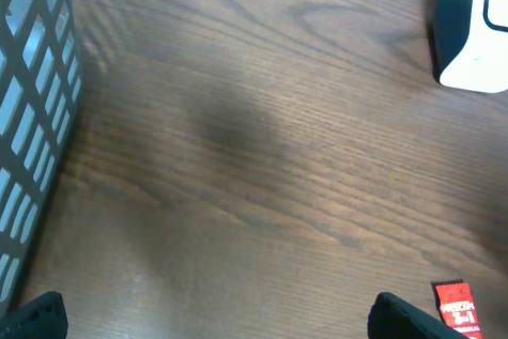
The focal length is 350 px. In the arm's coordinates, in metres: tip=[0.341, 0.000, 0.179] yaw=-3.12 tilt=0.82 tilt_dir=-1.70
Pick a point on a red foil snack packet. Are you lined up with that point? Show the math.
Red foil snack packet: at (453, 294)
Where the gripper would land if lowered straight down: (173, 314)
Offset right in the picture ≈ 0.246 m
Offset up in the picture ≈ 0.019 m
Picture right, in the arm's axes = (cos(yaw), sin(yaw)) = (cos(-3.12), sin(-3.12)) = (-1.000, -0.022)
Picture up, in the arm's axes = (-sin(yaw), cos(yaw)) = (0.022, -1.000)
Move = offset right × picture right + offset up × picture up = 0.246 × (-1.000, -0.022) + 0.019 × (0.022, -1.000) = (-0.246, -0.024) m
New position = tip + move = (0.341, 0.000) + (-0.246, -0.024) = (0.095, -0.024) m
Distance to move = √((-0.246)² + (-0.024)²) = 0.247 m
Lined up (within 0.02 m)? 0.247 ≥ 0.02, so no
